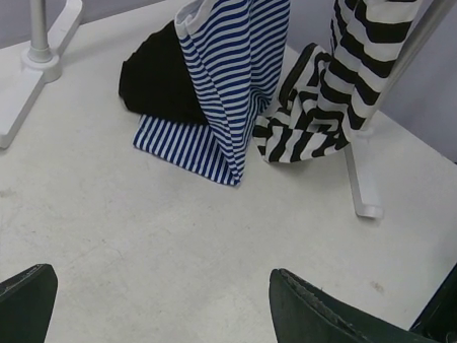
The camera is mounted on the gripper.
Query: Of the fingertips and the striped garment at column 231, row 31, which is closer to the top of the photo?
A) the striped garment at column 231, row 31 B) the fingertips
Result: A
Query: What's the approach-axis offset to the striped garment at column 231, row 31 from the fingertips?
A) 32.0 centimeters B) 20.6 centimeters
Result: A
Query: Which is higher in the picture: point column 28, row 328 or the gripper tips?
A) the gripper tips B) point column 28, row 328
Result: A
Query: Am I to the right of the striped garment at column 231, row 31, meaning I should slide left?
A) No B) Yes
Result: A
